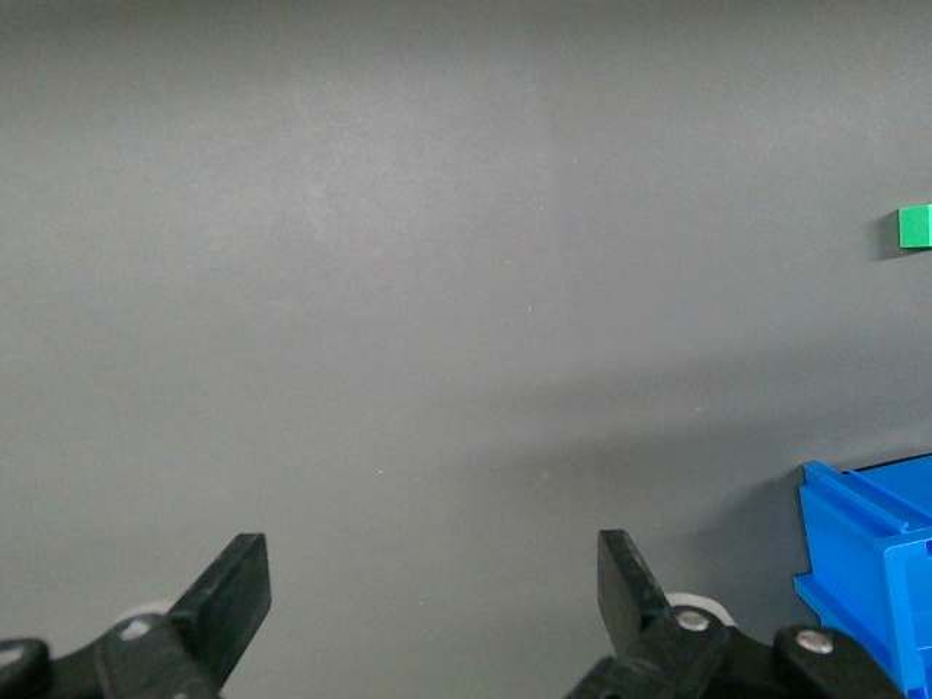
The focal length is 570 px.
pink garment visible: No
